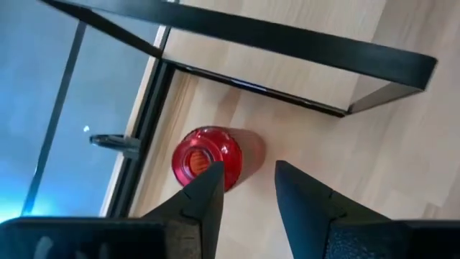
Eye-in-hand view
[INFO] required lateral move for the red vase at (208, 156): Left.
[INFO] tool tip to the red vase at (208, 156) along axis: 4 cm.
